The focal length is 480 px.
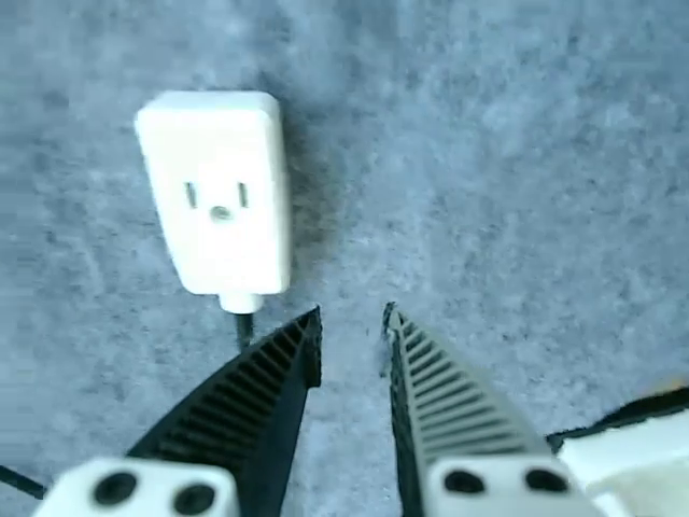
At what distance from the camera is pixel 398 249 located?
145 mm

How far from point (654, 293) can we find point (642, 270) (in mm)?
10

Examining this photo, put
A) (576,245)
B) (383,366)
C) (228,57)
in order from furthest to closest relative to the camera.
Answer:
1. (383,366)
2. (576,245)
3. (228,57)

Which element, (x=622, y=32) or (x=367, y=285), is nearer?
(x=622, y=32)

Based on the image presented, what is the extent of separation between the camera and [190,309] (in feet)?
0.502

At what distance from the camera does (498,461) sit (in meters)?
0.076

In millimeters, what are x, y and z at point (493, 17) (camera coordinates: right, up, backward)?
(35, 56, -115)

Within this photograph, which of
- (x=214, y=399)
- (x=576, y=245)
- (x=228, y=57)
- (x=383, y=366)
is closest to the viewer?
(x=214, y=399)

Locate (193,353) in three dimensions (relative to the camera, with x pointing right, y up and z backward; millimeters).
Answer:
(-50, -32, -162)

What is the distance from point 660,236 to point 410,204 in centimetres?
7.6

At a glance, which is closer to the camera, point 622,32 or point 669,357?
point 622,32

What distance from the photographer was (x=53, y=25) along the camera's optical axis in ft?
0.366

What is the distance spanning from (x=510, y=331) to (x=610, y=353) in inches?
1.46

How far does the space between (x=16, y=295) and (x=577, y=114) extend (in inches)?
6.62

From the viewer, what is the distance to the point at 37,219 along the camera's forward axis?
0.135m

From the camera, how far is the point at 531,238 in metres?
0.144

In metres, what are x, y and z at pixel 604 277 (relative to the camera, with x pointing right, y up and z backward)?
(0.081, -0.006, -0.151)

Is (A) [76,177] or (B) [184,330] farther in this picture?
(B) [184,330]

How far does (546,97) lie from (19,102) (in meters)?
0.131

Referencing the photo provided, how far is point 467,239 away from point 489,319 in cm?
3.1

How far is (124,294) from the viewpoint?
0.489 feet

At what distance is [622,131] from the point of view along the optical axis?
12.9cm

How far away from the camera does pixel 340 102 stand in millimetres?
123
